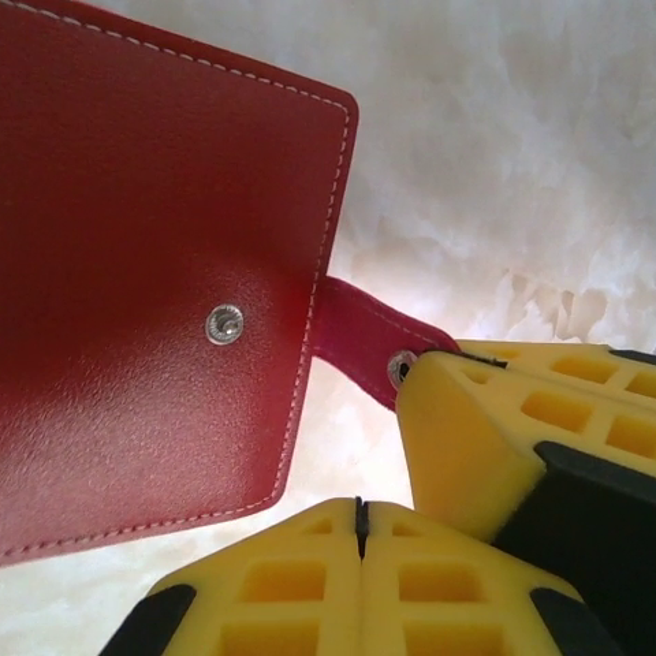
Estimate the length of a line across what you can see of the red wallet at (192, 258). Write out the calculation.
Real span ≈ 10.5 cm
Endpoints: (192, 41), (192, 525)
Span in the image = 525 - 41 = 484 px
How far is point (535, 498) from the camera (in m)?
0.07
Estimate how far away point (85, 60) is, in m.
0.09
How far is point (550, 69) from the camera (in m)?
0.17
